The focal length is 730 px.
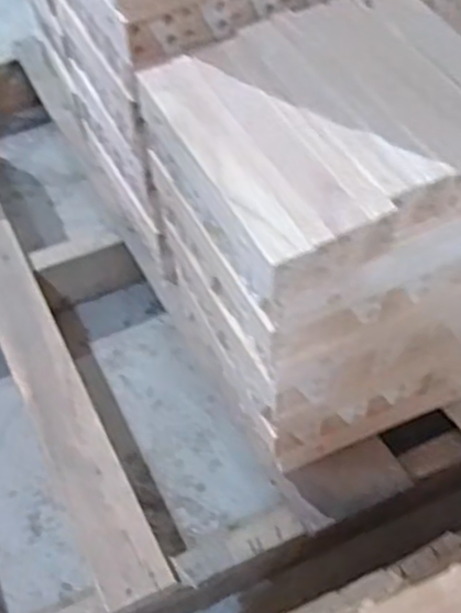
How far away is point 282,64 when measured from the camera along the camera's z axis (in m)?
0.669

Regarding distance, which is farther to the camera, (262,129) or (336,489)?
(336,489)

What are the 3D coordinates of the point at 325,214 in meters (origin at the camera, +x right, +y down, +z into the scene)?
(0.067, -0.062, 0.542)

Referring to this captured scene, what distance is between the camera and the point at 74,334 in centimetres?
100.6

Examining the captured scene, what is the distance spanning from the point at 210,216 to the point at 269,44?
177mm

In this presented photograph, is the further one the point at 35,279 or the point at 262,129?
the point at 35,279

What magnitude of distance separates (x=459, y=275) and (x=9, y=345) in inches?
20.25

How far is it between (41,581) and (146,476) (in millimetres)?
179

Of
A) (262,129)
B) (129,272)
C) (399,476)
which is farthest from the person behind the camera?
(129,272)

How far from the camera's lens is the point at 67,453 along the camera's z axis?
77.4 centimetres

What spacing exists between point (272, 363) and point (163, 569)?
24.8cm

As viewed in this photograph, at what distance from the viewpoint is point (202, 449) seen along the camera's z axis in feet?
2.950

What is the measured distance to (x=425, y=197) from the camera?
0.568m

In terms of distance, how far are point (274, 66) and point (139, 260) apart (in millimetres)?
386

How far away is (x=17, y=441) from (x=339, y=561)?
0.433 metres

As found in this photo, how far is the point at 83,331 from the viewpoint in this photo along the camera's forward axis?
3.339 ft

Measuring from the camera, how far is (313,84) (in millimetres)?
648

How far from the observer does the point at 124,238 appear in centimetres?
100.6

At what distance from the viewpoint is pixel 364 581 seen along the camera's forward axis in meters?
0.690

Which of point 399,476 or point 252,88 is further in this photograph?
point 399,476

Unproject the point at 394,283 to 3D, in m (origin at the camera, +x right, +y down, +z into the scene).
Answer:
(0.132, -0.015, 0.607)

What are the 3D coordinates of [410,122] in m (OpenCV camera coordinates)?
(0.138, -0.136, 0.602)

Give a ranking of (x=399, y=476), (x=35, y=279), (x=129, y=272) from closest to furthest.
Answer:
(x=399, y=476), (x=35, y=279), (x=129, y=272)
